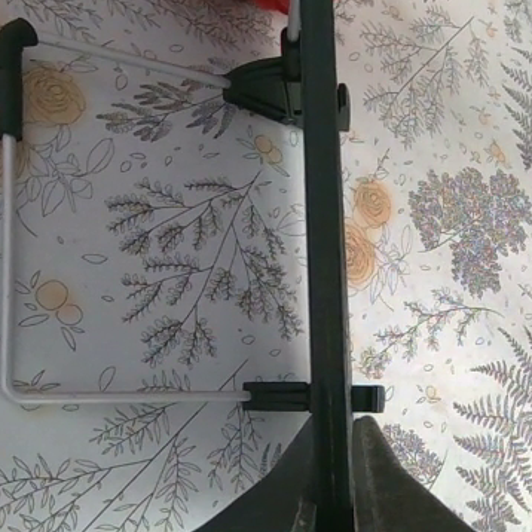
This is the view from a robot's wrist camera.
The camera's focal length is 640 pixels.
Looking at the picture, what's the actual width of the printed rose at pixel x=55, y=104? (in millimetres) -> 23 mm
